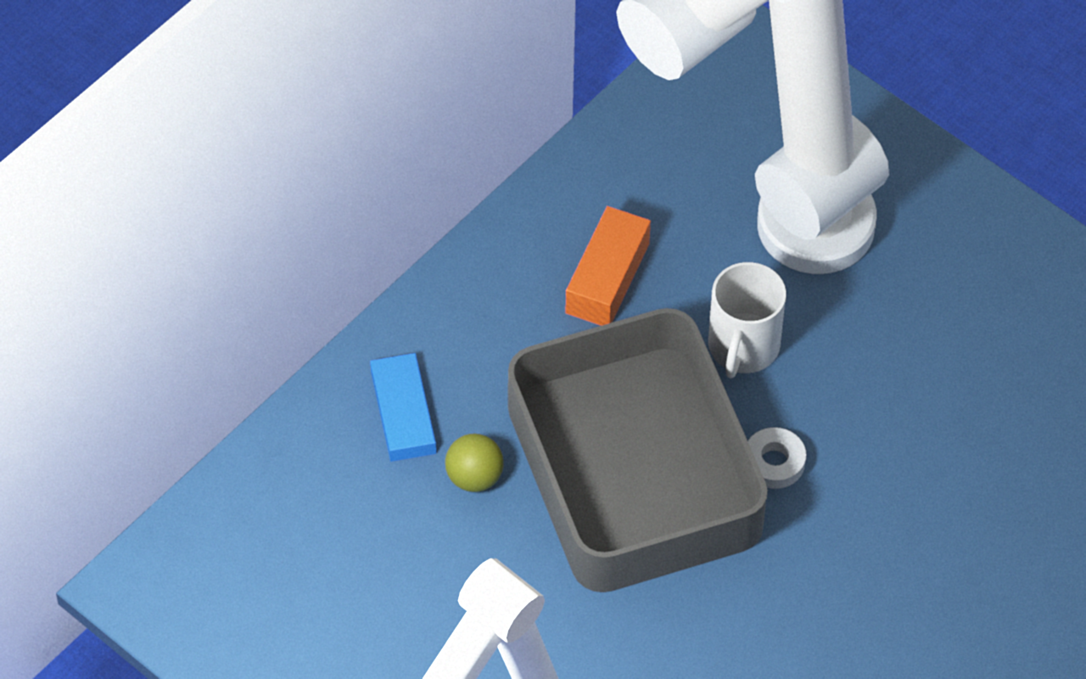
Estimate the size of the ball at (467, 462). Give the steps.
Real size ≈ 6.5 cm
Endpoints: (445, 462), (503, 462)
Size in pixels = 503 - 445 = 58 px
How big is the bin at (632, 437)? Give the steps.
Real size ≈ 30.4 cm
Endpoints: (589, 329), (685, 569)
Size in pixels = sqrt((685 - 589)^2 + (569 - 329)^2) = 258 px
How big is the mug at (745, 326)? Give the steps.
Real size ≈ 13.1 cm
Endpoints: (742, 373), (751, 262)
Size in pixels = sqrt((751 - 742)^2 + (373 - 262)^2) = 111 px
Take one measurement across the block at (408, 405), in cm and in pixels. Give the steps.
Real size ≈ 5.5 cm
Endpoints: (379, 412), (426, 402)
Size in pixels = sqrt((426 - 379)^2 + (412 - 402)^2) = 48 px
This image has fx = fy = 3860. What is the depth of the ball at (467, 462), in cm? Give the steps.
Depth = focal length * real size / size in pixels = 3860 * 6.5 / 58 = 432.6 cm
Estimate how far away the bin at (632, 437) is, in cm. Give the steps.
Depth = focal length * real size / size in pixels = 3860 * 30.4 / 258 = 454.8 cm
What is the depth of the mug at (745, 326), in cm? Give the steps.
Depth = focal length * real size / size in pixels = 3860 * 13.1 / 111 = 455.5 cm
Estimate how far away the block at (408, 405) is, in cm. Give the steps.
Depth = focal length * real size / size in pixels = 3860 * 5.5 / 48 = 442.3 cm
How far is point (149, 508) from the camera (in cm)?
439.1
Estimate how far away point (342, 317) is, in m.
5.139
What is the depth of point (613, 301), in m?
4.501
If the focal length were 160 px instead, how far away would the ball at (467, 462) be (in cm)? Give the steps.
Depth = focal length * real size / size in pixels = 160 * 6.5 / 58 = 17.9 cm
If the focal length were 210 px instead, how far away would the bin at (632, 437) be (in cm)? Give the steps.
Depth = focal length * real size / size in pixels = 210 * 30.4 / 258 = 24.7 cm
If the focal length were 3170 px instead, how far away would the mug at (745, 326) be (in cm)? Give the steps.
Depth = focal length * real size / size in pixels = 3170 * 13.1 / 111 = 374.1 cm
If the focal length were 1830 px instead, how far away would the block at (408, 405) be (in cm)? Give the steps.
Depth = focal length * real size / size in pixels = 1830 * 5.5 / 48 = 209.7 cm
